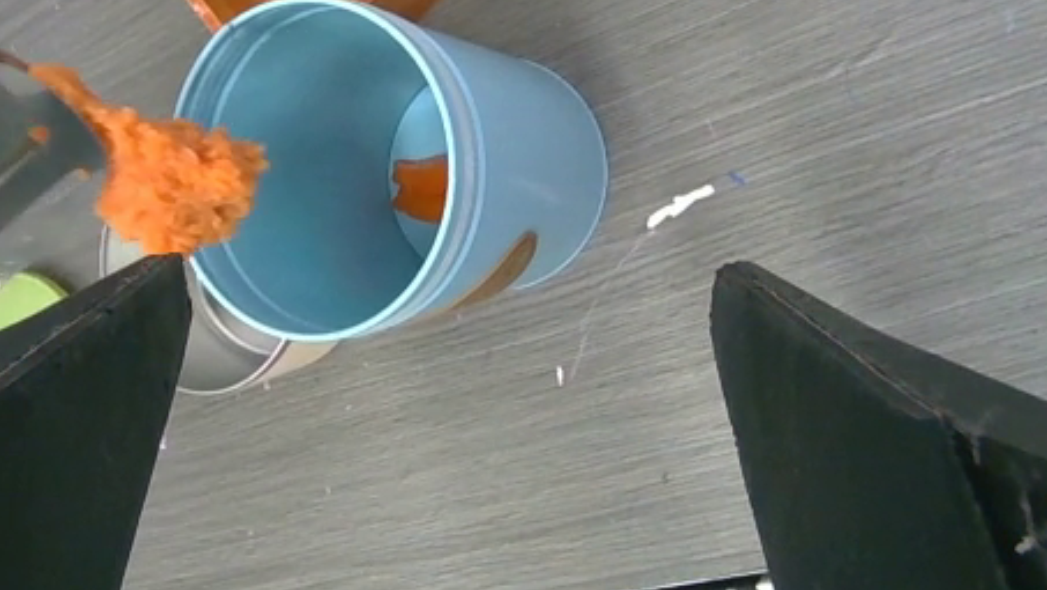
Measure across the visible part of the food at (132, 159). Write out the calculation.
Actual size: about 2.9 cm
Endpoints: (107, 224), (148, 121)
Size in the image = sqrt((148 - 107)^2 + (224 - 121)^2) = 111 px
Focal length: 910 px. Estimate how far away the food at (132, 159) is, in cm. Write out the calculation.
Depth = focal length * actual size / size in the image = 910 * 2.9 / 111 = 23.8 cm
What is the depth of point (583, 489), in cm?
39.5
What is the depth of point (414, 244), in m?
0.423
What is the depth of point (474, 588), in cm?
41.6
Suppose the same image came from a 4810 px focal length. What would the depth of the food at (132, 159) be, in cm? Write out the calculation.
Depth = focal length * actual size / size in the image = 4810 * 2.9 / 111 = 125.7 cm
